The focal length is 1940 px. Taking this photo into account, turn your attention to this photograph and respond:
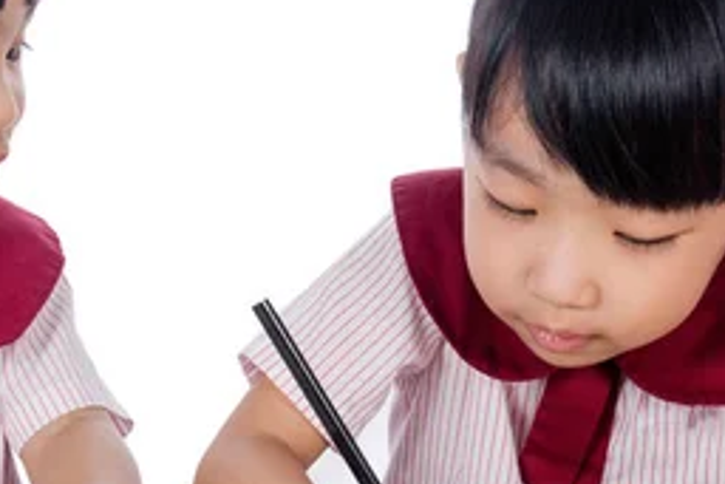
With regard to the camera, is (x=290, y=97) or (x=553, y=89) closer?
(x=553, y=89)

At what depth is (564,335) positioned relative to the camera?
45.6 inches

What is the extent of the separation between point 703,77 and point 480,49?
0.13 meters

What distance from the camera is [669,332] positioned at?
4.15 feet

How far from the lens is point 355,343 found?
1.31m

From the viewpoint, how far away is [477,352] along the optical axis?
51.1 inches

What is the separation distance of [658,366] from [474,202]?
0.21 meters

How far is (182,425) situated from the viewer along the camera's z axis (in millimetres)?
2862

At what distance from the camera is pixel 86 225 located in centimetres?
335

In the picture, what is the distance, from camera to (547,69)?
107cm

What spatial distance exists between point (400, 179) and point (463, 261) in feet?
0.26

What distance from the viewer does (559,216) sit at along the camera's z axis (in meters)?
1.10

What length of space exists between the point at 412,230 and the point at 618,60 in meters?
0.29

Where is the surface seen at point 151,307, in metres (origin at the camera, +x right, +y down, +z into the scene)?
(-0.34, 0.11, 3.15)

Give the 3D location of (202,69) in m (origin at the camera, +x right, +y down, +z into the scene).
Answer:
(-0.32, -0.34, 3.83)

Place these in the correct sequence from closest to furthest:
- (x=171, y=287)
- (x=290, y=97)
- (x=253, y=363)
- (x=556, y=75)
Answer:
(x=556, y=75) → (x=253, y=363) → (x=171, y=287) → (x=290, y=97)

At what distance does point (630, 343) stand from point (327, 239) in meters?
2.15

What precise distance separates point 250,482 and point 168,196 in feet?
7.53

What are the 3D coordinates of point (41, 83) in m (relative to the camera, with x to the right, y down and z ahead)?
(-0.63, -0.31, 3.77)

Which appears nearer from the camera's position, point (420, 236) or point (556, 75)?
point (556, 75)

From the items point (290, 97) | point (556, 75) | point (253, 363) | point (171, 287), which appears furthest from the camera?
point (290, 97)

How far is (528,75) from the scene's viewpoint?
1.08m

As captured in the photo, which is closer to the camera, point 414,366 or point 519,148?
point 519,148
